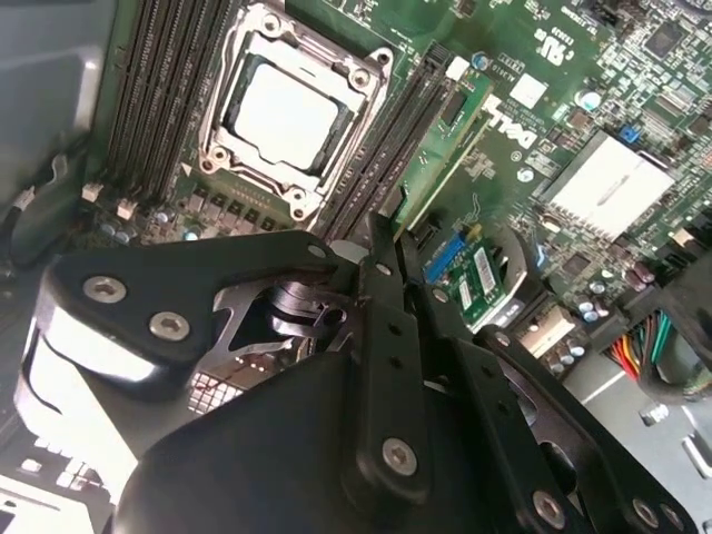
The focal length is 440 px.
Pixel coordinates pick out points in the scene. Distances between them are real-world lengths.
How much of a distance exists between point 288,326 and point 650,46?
0.661 ft

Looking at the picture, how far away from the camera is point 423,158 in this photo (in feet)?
0.536

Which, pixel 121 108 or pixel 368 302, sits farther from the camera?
pixel 121 108

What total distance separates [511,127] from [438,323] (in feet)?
0.464

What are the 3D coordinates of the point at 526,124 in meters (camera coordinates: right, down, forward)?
(0.085, -0.069, 0.215)

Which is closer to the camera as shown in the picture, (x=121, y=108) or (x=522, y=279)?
(x=522, y=279)

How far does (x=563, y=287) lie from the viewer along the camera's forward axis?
0.869 feet

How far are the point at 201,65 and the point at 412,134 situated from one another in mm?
107

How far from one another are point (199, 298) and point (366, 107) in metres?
0.159

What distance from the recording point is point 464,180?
9.21 inches

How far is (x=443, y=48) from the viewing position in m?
0.199

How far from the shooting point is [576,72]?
201 mm

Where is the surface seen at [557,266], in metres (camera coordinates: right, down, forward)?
(0.119, 0.002, 0.257)

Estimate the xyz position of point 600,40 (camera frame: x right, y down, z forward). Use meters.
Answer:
(0.109, -0.099, 0.193)

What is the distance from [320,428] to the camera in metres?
0.073

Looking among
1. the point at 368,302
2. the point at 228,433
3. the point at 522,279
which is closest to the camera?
the point at 228,433

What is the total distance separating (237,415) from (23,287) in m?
0.228

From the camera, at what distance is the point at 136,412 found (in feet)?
0.230

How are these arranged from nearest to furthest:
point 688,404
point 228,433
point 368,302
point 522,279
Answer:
point 228,433 < point 368,302 < point 522,279 < point 688,404

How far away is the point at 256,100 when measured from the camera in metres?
0.213

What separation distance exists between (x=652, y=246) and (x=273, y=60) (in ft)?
0.740

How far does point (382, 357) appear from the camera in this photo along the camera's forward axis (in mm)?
85

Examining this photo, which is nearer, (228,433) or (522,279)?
(228,433)
